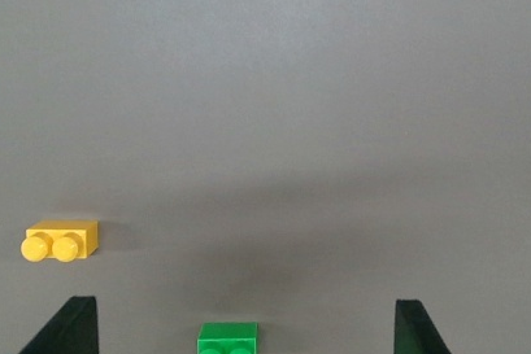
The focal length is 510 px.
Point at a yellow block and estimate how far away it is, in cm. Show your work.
Pixel: (64, 240)
Endpoints: (24, 241), (98, 241)
Size in the image = 98 − 24 = 74 px
Physical size ≈ 7.3 cm
Distance = focal length × physical size / size in the image = 510 × 7.3 / 74 = 50.3 cm
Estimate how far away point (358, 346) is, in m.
0.578
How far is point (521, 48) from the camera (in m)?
0.556
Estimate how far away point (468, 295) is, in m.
0.577
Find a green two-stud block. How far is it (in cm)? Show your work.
Pixel: (226, 341)
Endpoints: (197, 348), (256, 348)
Size in the image = 256 − 197 = 59 px
Physical size ≈ 6.2 cm
Distance = focal length × physical size / size in the image = 510 × 6.2 / 59 = 53.6 cm
